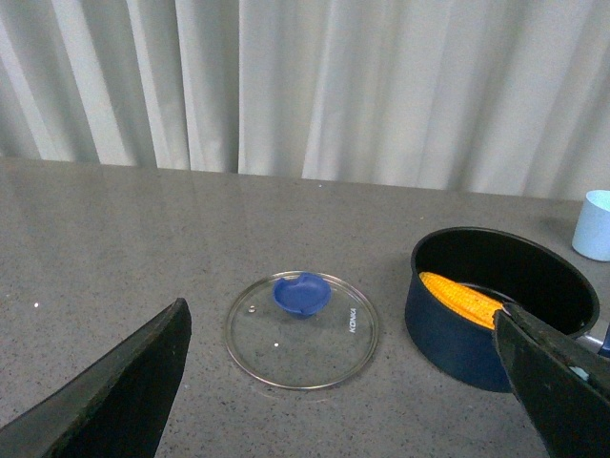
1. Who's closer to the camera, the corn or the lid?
The corn.
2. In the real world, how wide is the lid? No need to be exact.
5 inches.
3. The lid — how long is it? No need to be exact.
7 inches.
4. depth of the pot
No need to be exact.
14 inches.
